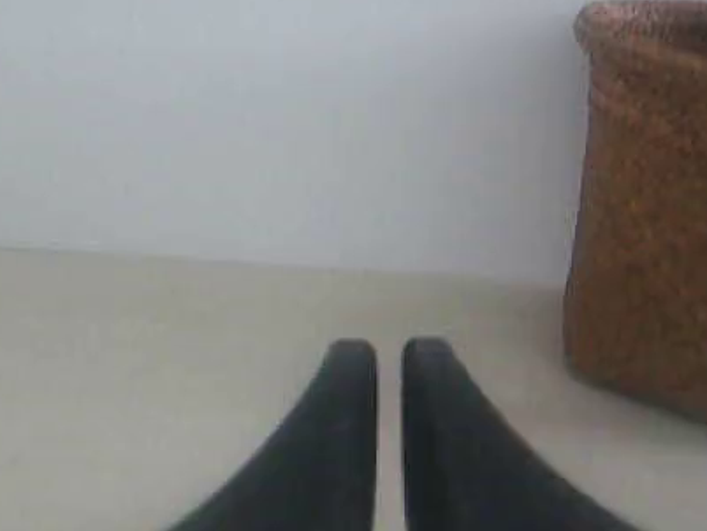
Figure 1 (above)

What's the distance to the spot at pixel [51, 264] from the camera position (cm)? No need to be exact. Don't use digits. sixty-eight centimetres
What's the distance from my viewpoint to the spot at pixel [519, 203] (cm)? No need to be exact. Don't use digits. sixty-nine centimetres
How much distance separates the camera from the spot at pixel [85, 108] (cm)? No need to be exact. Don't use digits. sixty-five centimetres
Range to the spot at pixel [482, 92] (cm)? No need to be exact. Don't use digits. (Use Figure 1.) sixty-four centimetres
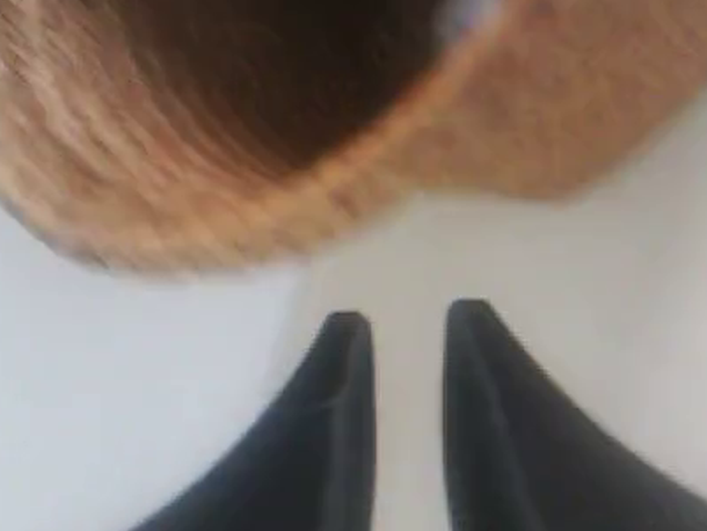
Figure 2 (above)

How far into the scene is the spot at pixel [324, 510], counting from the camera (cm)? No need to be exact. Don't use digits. seven centimetres
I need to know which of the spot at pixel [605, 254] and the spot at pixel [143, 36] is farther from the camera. the spot at pixel [605, 254]
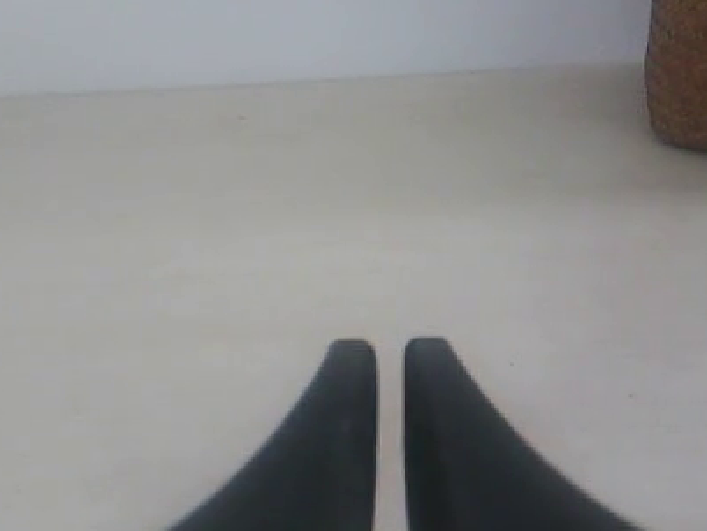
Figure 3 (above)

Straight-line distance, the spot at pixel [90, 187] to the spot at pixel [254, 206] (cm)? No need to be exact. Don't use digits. eleven centimetres
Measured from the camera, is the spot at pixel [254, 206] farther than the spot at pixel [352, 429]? yes
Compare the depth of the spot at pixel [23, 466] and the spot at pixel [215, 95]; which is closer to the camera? the spot at pixel [23, 466]
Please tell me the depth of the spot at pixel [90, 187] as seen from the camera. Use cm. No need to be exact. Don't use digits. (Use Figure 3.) fifty-seven centimetres
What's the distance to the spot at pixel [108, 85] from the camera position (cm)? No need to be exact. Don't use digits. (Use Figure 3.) sixty-nine centimetres
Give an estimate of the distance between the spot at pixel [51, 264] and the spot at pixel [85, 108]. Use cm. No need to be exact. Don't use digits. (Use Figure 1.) twelve centimetres
